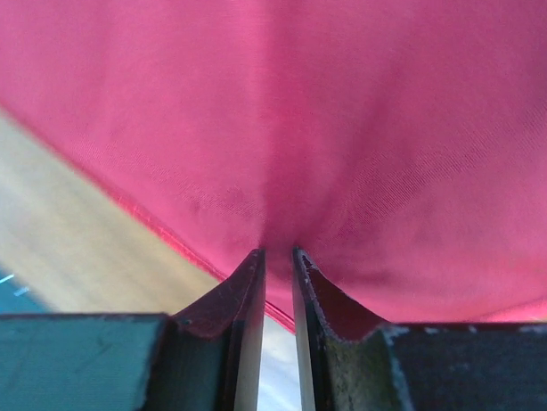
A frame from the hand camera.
Query: is the camera less than 0.6 m away from point (284, 401)
Result: yes
Query: Which is nearer to the camera, would you say: point (147, 255) or point (0, 239)?
Result: point (147, 255)
Query: Say whether point (134, 135) sits closer to the lens than point (321, 18) does.
Result: no
Query: Which is further off, point (347, 92) or point (42, 245)?
Result: point (42, 245)
Query: Point (134, 135) is how far from point (321, 18) (m)? Number only.
Result: 0.080
Query: How far is point (347, 92) away from point (0, 239) (m)? Number only.
Result: 0.225
